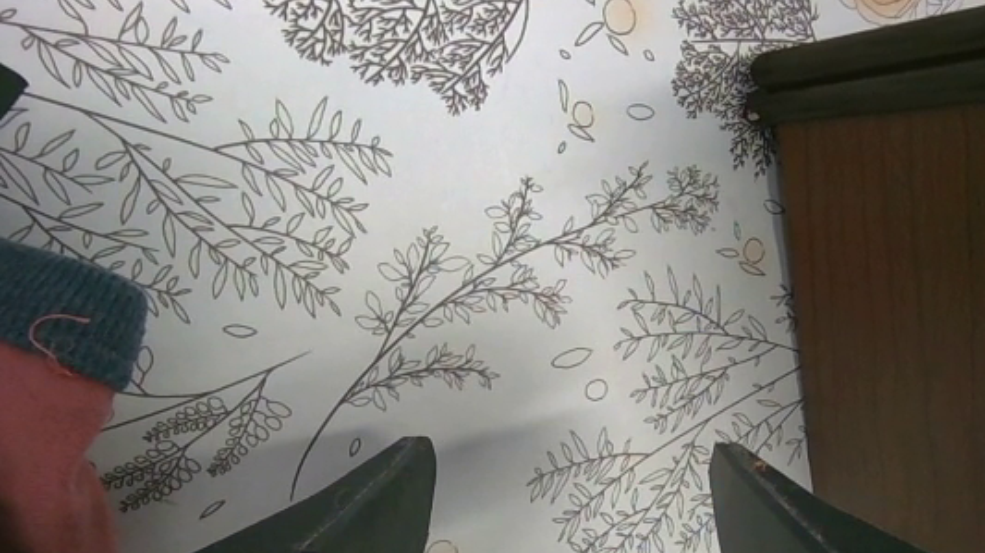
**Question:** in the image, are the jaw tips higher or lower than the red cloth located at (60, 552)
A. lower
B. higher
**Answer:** B.

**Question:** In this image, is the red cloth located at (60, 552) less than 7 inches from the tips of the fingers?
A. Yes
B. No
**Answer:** A.

